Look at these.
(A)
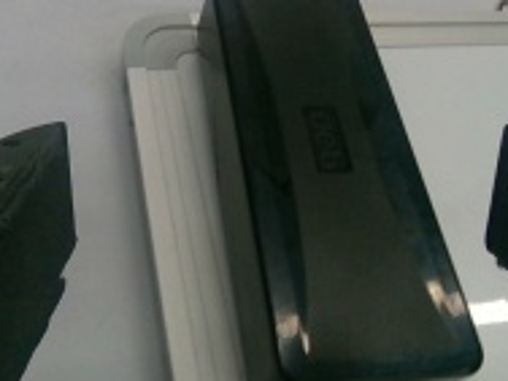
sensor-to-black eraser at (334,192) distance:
14.9 centimeters
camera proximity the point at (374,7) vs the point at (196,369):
The point at (196,369)
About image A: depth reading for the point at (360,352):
13.1 centimeters
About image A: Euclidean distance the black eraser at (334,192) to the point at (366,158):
1.5 centimeters
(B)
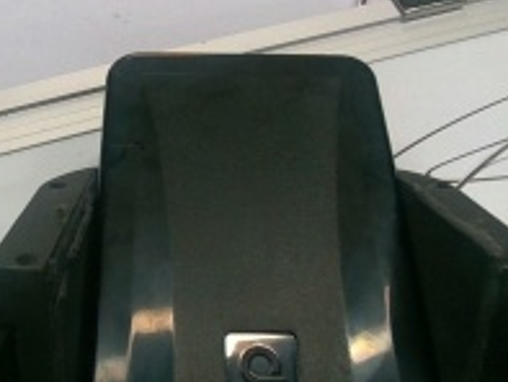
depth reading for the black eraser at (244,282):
7.3 centimeters
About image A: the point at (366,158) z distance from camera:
15.7 centimeters
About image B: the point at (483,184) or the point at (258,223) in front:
The point at (258,223)
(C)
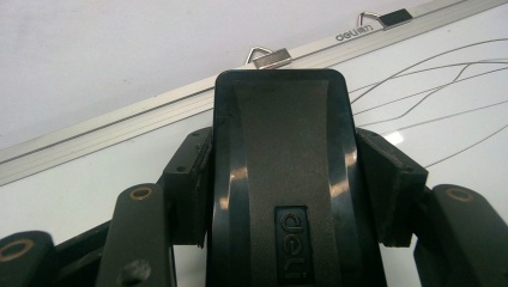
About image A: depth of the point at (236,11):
17.3 centimeters
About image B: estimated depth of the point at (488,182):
13.4 centimeters
